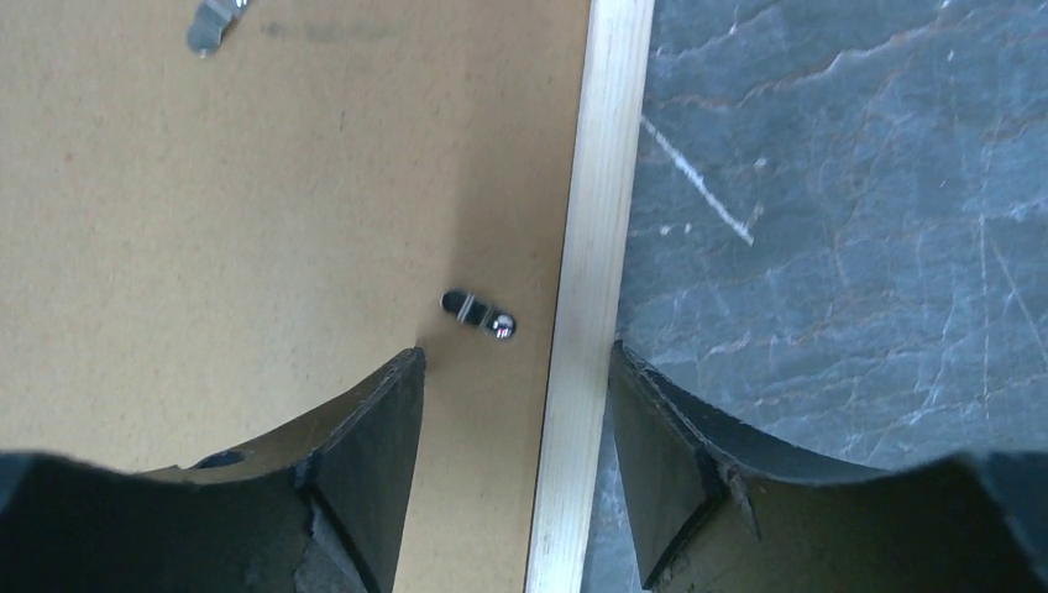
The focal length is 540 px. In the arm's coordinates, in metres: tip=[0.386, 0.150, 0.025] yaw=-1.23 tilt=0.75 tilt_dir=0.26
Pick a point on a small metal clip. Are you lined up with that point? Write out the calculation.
Small metal clip: at (478, 314)
Going straight down, the gripper lands at: (513, 349)
Offset right in the picture ≈ -0.010 m
Offset up in the picture ≈ 0.011 m
Picture right, in the arm's axes = (cos(yaw), sin(yaw)) = (cos(-1.23), sin(-1.23)) = (0.334, -0.942)
Picture up, in the arm's axes = (-sin(yaw), cos(yaw)) = (0.942, 0.334)
Move = offset right × picture right + offset up × picture up = -0.010 × (0.334, -0.942) + 0.011 × (0.942, 0.334) = (0.007, 0.013) m
New position = tip + move = (0.386, 0.150) + (0.007, 0.013) = (0.393, 0.163) m
Length of the move = √(0.007² + 0.013²) = 0.015 m
Lined up (within 0.02 m)? 0.015 < 0.02, so yes
